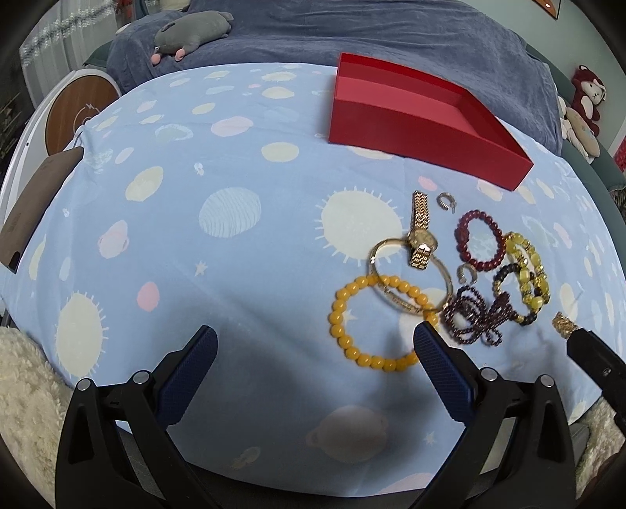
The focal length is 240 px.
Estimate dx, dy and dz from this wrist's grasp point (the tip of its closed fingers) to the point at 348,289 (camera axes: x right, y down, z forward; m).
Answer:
(0.021, -0.014, 0.009)

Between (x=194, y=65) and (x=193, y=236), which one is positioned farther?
(x=194, y=65)

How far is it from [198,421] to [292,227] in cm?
13.4

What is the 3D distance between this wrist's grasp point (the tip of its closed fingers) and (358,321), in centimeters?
2.6

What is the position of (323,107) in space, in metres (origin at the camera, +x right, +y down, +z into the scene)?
(0.012, -0.183, 0.261)

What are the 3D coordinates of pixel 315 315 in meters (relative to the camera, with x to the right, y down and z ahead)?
(0.001, 0.034, 0.131)

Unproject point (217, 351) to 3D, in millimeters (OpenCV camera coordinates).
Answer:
(-52, 52, 116)

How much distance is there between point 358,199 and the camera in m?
0.179

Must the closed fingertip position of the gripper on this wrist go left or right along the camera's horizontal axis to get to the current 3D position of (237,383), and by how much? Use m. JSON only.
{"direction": "left", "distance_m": 0.039}

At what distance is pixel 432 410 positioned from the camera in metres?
0.104

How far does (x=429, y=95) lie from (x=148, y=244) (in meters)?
0.472

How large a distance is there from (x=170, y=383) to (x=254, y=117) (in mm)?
269

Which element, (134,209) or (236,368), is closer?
(236,368)

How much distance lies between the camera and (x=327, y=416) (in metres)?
0.102

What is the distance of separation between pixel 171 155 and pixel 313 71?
0.317 meters

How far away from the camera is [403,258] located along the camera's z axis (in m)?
0.155

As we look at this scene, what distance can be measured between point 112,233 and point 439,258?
258 millimetres

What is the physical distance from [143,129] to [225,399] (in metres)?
0.336

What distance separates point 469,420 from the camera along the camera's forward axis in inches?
2.00

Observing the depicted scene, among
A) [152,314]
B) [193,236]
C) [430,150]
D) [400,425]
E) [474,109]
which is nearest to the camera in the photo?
[400,425]

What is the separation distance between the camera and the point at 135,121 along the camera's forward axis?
25.0 centimetres

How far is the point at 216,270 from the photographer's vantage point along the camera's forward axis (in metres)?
0.140

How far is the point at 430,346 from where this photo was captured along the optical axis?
9.0cm

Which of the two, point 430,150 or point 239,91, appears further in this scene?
point 239,91

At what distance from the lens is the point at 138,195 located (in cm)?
16.9

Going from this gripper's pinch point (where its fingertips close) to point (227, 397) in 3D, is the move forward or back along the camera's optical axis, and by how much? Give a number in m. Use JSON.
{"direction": "back", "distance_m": 0.027}

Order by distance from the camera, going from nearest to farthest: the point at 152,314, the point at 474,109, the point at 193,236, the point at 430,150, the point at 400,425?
the point at 400,425 → the point at 152,314 → the point at 193,236 → the point at 430,150 → the point at 474,109
